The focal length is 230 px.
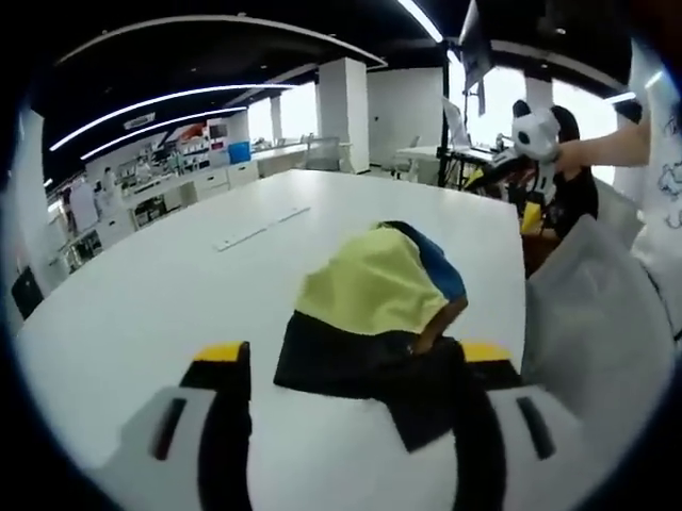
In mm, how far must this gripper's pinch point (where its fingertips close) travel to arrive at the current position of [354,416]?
115

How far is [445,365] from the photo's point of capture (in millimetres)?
202

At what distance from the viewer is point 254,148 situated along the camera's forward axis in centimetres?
493.7

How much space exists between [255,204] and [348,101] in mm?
4080

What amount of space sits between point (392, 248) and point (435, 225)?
0.898ft

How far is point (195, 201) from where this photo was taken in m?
1.984

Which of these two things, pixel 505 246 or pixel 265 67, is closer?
pixel 505 246

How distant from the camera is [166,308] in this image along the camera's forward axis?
0.286 metres

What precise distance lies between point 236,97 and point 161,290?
23.732 feet

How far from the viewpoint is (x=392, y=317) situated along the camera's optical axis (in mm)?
255

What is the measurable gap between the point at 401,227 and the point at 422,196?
40.4cm

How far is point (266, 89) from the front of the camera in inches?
197.49

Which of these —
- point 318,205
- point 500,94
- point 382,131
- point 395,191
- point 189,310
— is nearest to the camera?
point 189,310

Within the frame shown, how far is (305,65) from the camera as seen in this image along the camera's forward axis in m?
3.716

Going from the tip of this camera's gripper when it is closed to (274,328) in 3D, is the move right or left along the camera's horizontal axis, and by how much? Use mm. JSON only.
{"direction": "left", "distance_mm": 95}

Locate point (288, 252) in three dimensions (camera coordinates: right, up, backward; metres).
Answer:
(-0.121, -0.004, -0.433)

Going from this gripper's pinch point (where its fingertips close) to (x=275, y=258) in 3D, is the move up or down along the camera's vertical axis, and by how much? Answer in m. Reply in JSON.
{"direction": "up", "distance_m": 0.036}

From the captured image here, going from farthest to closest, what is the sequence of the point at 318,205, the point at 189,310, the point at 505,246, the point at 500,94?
the point at 500,94
the point at 318,205
the point at 505,246
the point at 189,310

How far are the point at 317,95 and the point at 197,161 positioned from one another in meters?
3.472

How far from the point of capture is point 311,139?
2.914m

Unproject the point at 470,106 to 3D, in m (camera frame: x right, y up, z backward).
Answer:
(1.086, 1.292, -1.495)

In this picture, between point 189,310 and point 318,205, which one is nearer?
point 189,310

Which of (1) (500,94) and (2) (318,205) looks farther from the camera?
(1) (500,94)

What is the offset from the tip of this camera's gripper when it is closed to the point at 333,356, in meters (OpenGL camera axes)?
(-0.016, -0.066, -0.104)

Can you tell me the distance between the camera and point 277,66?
355.0 centimetres

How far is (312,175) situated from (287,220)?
1.938ft

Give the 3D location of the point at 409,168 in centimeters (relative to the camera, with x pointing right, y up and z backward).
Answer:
(82.5, 112.5, -286.7)
